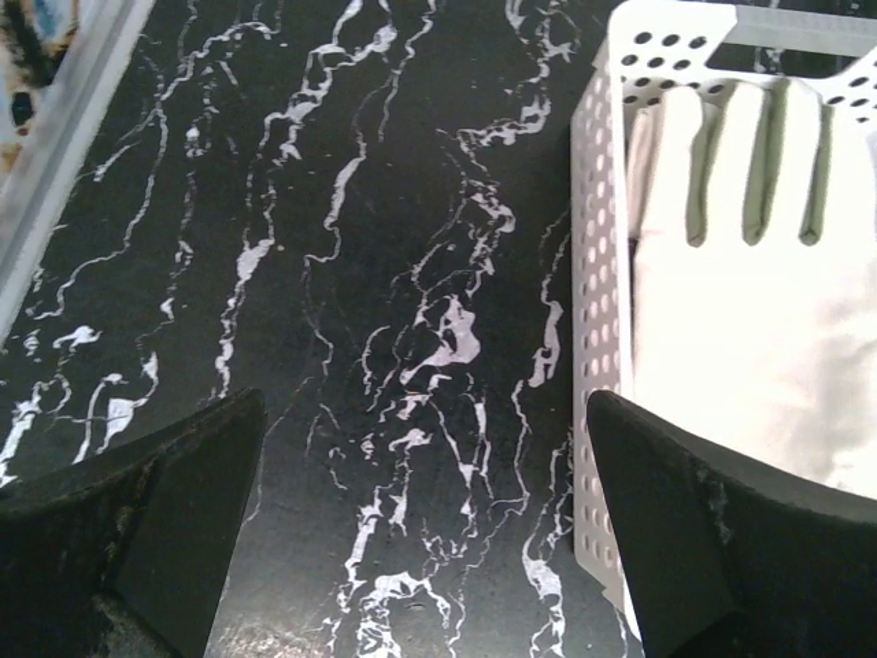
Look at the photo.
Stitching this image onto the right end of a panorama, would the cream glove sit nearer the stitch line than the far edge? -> no
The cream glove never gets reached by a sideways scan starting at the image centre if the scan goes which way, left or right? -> left
